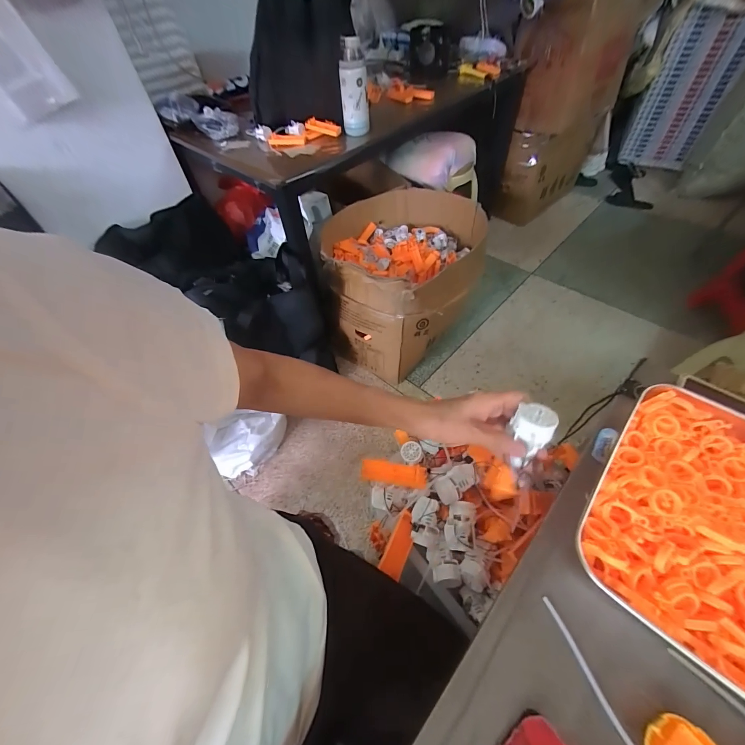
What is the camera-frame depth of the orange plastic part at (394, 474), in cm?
55.5
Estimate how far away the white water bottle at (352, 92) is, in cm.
93.9
